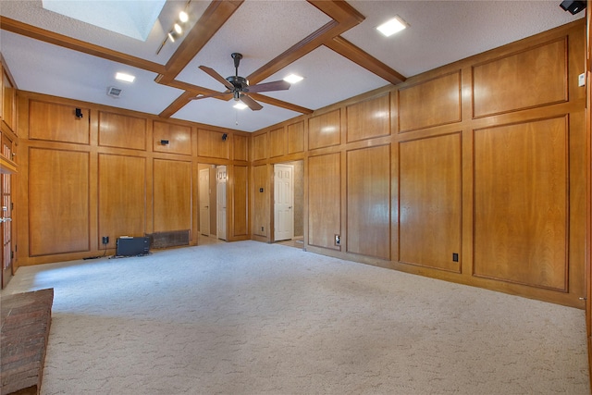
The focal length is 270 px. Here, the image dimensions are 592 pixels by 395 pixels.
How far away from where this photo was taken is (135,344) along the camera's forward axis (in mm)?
2180

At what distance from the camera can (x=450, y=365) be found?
6.26ft

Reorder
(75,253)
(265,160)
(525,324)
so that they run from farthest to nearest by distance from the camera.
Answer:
(265,160), (75,253), (525,324)

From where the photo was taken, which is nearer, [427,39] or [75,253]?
[427,39]

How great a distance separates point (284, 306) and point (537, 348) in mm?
2167

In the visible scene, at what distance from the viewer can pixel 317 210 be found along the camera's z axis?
582 centimetres

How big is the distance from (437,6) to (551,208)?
2.52 meters

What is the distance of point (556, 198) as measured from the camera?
119 inches

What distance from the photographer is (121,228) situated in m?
5.72

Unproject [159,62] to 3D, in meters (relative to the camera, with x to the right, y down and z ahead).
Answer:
(-1.87, -1.85, 3.73)

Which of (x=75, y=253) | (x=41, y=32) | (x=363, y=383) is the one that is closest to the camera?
(x=363, y=383)

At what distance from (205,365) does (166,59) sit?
3679 millimetres

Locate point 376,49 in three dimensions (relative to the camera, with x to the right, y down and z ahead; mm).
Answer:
(1011, -1871, 3439)

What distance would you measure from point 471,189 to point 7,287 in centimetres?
629

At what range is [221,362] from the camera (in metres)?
1.95

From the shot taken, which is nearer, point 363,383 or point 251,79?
point 363,383

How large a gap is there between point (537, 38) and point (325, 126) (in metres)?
3.36

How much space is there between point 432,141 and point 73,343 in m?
4.67

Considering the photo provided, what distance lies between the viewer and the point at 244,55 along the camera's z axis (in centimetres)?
354

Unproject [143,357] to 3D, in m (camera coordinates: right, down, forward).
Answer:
(-1.12, 1.18, 2.00)

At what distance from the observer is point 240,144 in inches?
302

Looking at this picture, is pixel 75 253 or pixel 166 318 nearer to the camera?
pixel 166 318

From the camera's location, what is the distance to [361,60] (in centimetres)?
365
